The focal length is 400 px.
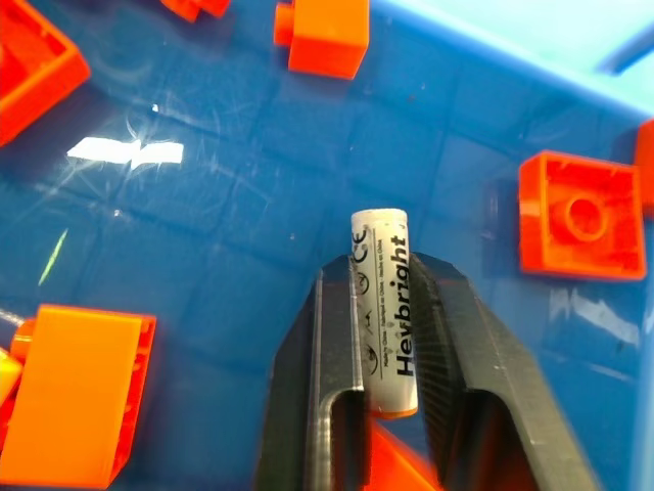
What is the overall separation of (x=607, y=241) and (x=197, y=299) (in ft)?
0.434

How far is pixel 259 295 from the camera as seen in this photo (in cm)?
11.9

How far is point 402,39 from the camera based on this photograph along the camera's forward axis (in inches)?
5.69

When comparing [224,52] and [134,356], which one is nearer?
[134,356]

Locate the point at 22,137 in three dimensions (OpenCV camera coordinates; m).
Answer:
(-0.086, -0.031, 0.114)

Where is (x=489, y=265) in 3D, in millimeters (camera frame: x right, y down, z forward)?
(56, 7, 132)

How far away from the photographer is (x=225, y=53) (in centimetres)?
13.2

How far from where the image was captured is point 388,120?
0.455 feet

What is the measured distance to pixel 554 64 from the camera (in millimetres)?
154

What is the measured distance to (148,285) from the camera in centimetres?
11.4

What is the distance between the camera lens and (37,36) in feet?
0.346

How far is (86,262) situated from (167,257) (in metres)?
0.022

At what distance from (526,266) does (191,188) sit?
110 mm

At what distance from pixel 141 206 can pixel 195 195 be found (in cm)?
1.6

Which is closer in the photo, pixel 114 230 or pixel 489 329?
pixel 489 329

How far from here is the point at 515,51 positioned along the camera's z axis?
0.151 meters

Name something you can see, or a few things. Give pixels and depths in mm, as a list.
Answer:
- battery [382,307]: 94 mm

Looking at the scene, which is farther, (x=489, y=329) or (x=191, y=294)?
(x=191, y=294)
